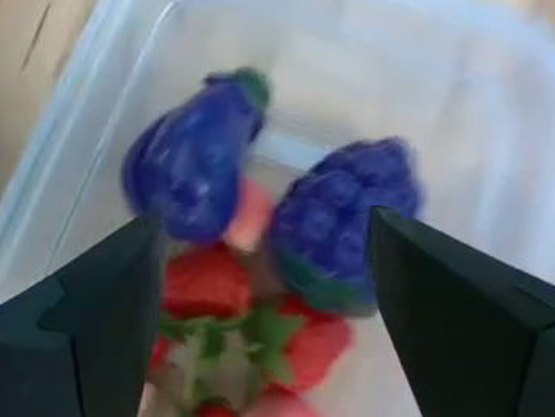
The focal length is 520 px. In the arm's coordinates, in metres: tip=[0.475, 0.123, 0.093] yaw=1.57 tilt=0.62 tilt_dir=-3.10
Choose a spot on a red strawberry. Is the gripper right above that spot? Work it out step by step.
Red strawberry: at (207, 292)
Going straight down, the gripper lands at: (253, 248)
Error right in the image ~ -0.015 m
Error up in the image ~ -0.013 m
Image right, in the arm's axes = (cos(yaw), sin(yaw)) = (cos(1.57), sin(1.57)) = (0.001, 1.000)
Image up, in the arm's axes = (-sin(yaw), cos(yaw)) = (-1.000, 0.001)
Move = error right * image right + error up * image up = -0.015 * (0.001, 1.000) + (-0.013) * (-1.000, 0.001) = (0.013, -0.015) m
New position = tip + move = (0.475, 0.123) + (0.013, -0.015) = (0.488, 0.108) m
Length of the move = sqrt(0.013**2 + (-0.015)**2) = 0.01985 m
Lined up (within 0.02 m)? 0.01985 < 0.02, so yes
